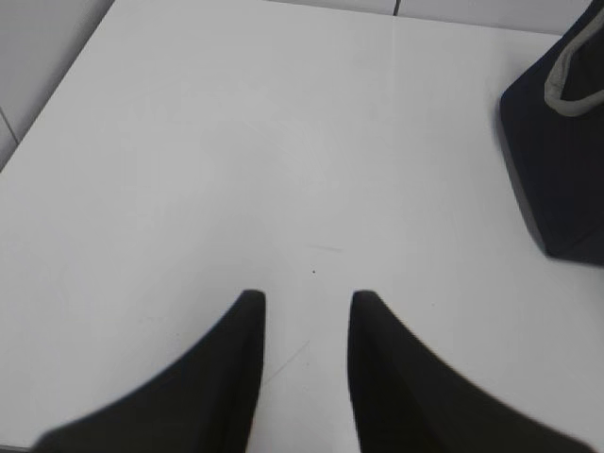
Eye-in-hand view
[INFO] point (154, 312) camera range: 37.5 cm
[INFO] point (532, 30) z distance from camera: 70.1 cm
[INFO] lens-to-point (107, 256) distance: 40.6 cm
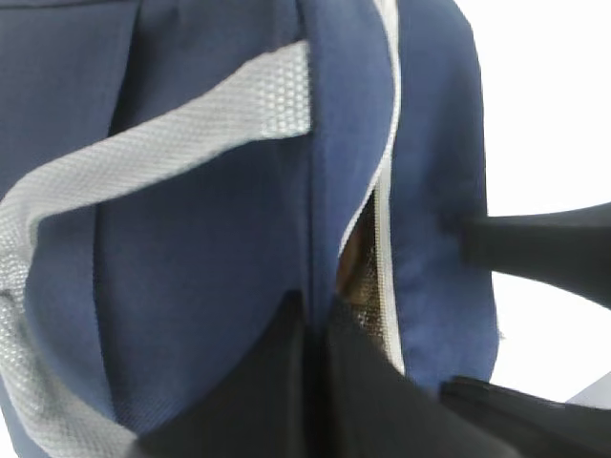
[INFO] point (281, 328) camera range: 9.5 cm
[INFO] point (290, 415) z distance from camera: 6.6 cm
[INFO] lens-to-point (284, 379) distance: 7.7 cm
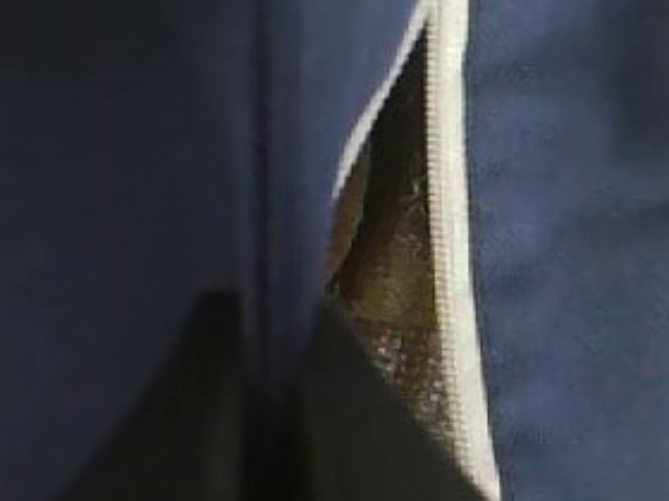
[INFO] point (292, 308) camera range: 11.1 cm
[INFO] point (48, 182) z distance from camera: 12.7 cm
[INFO] lens-to-point (63, 249) distance: 12.9 cm
